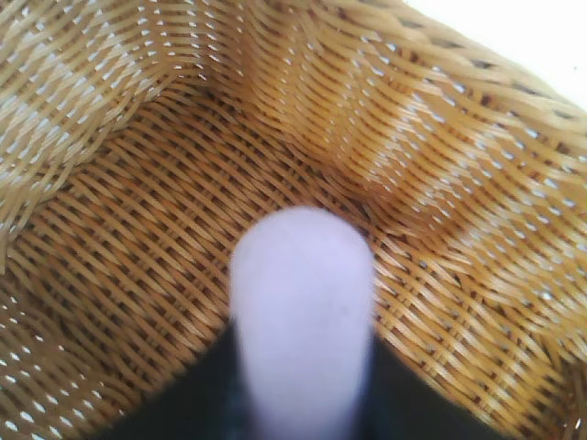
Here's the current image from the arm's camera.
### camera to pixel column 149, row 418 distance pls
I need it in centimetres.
6.8 centimetres

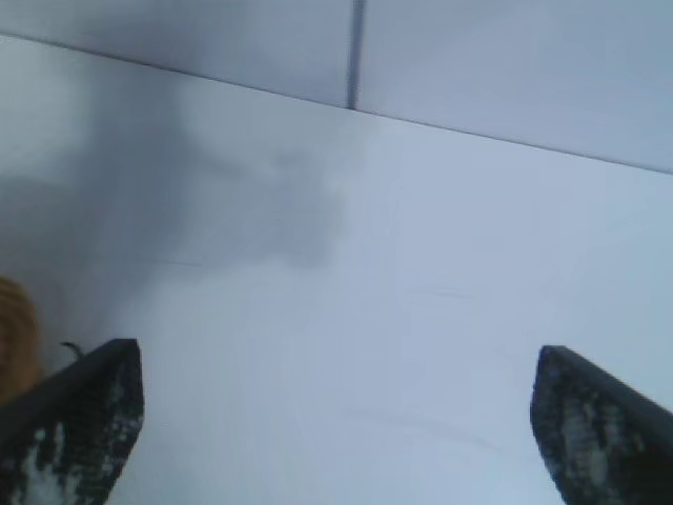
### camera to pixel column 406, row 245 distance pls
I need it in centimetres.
31.8 centimetres

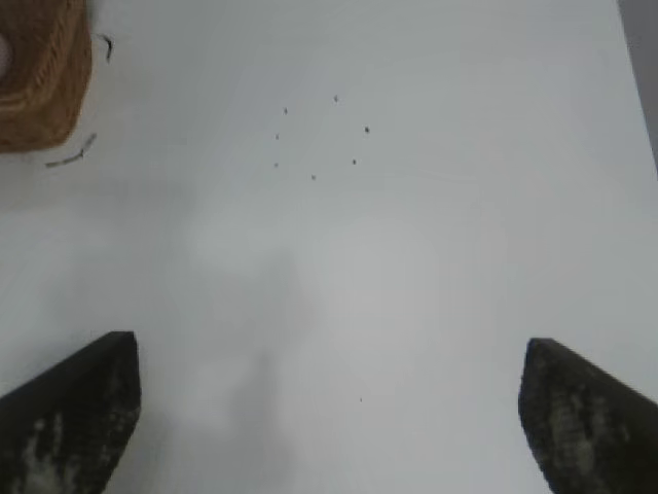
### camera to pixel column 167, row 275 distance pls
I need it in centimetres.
34.3 centimetres

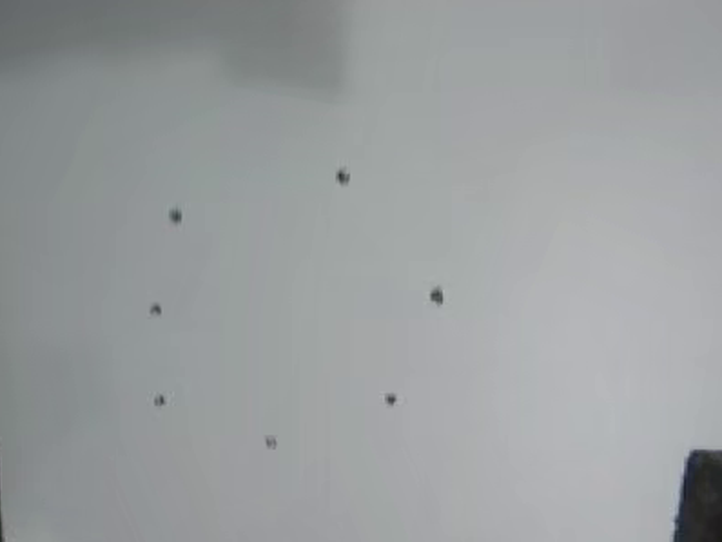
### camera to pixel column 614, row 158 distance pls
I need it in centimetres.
26.3 centimetres

